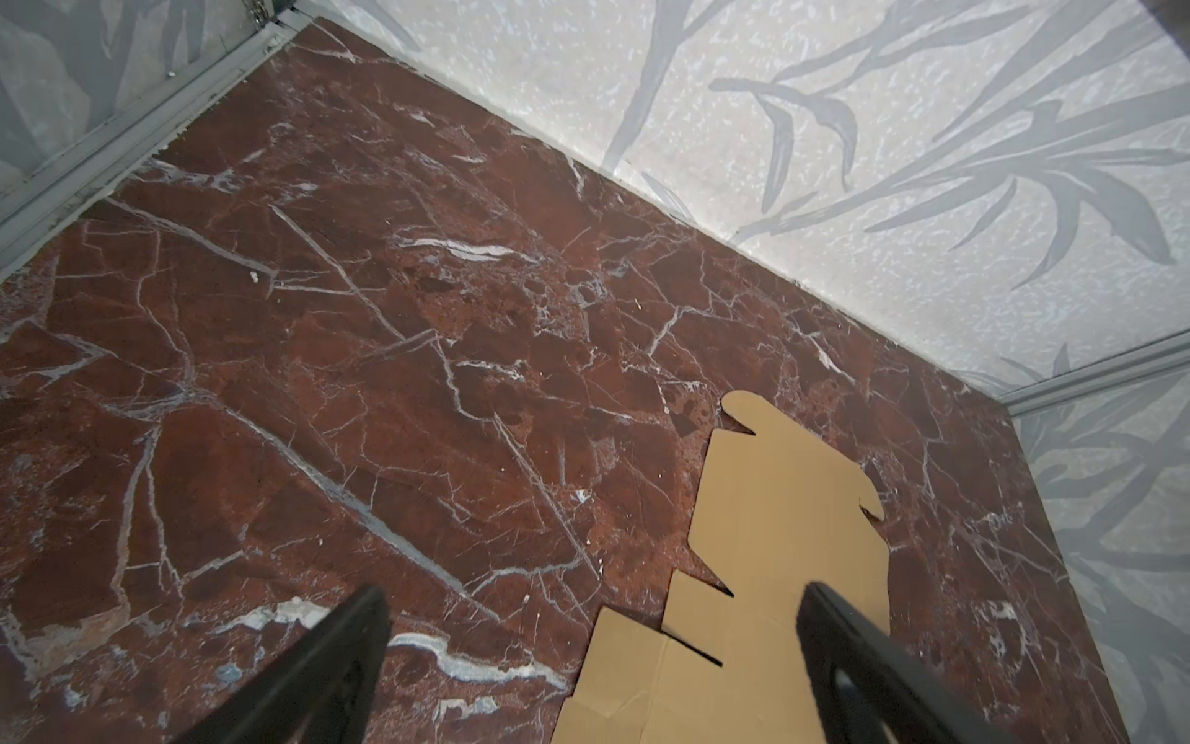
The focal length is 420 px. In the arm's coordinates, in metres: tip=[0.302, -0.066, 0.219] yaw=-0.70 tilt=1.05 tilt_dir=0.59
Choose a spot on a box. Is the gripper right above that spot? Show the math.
Box: at (785, 534)
Spot straight below the gripper: (447, 616)
Gap right in the picture ~ 0.301 m
Gap up in the picture ~ 0.063 m
Picture right, in the arm's axes = (cos(yaw), sin(yaw)) = (cos(-0.70), sin(-0.70)) = (0.765, -0.644)
Picture up, in the arm's axes = (-sin(yaw), cos(yaw)) = (0.644, 0.765)
Move = gap right * picture right + gap up * picture up = 0.301 * (0.765, -0.644) + 0.063 * (0.644, 0.765) = (0.271, -0.146) m
Target = tip + move = (0.302, -0.066) + (0.271, -0.146) = (0.573, -0.212) m
Length of the move = sqrt(0.271**2 + (-0.146)**2) = 0.308 m
Lined up (within 0.02 m)? 0.308 >= 0.02, so no
